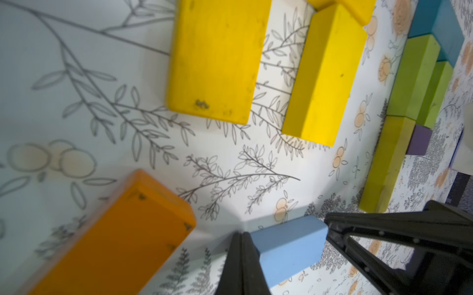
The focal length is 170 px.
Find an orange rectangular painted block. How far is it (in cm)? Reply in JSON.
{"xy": [112, 258], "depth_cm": 5.2}
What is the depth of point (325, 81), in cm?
8.2
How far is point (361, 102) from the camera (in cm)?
12.8
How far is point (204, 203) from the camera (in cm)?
8.1
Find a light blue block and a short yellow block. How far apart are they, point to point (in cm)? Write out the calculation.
Light blue block: at (289, 244), depth: about 9.7 cm
Short yellow block: at (398, 128), depth: about 14.5 cm
Gap in the image plane: about 12.9 cm
Depth gap = 14.5 - 9.7 = 4.8 cm
Total distance = sqrt(gap in the image plane^2 + depth gap^2) = sqrt(12.9^2 + 4.8^2) = 13.8 cm
